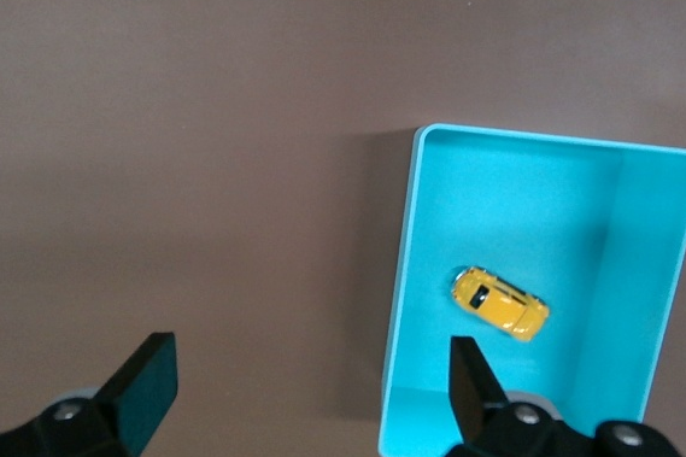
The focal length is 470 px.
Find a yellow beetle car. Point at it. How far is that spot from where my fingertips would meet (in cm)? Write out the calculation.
Where the fingertips would meet: at (316, 346), depth ≈ 16.4 cm
Yellow beetle car: at (482, 294), depth ≈ 48.6 cm
Ahead = object depth - fingertip depth = 48.6 - 16.4 = 32.2 cm
Right of the fingertips ≈ 15.2 cm
Down from the fingertips ≈ 6.4 cm
Total distance = sqrt(ahead^2 + right^2 + down^2) = sqrt(32.2^2 + 15.2^2 + 6.4^2) = 36.2 cm
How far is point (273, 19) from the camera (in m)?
0.47
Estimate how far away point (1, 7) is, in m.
0.46
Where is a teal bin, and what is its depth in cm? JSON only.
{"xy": [581, 222], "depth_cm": 49.9}
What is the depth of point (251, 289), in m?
0.51
